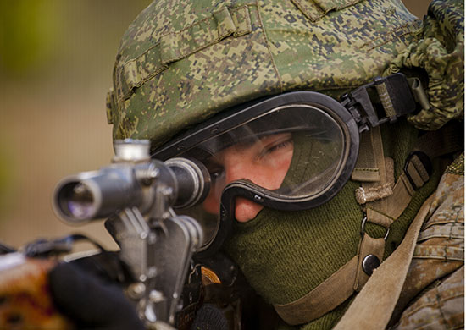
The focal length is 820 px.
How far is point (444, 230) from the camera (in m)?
0.657
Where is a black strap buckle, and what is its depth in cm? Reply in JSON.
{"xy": [382, 96], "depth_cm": 67.7}
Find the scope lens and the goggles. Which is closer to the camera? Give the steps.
Scope lens: pixel (80, 202), depth ≈ 50.8 cm
Goggles: pixel (281, 145), depth ≈ 69.0 cm
Depths: 50.8 < 69.0
Closer: scope lens
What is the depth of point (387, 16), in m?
0.730
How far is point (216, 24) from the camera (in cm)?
69.8
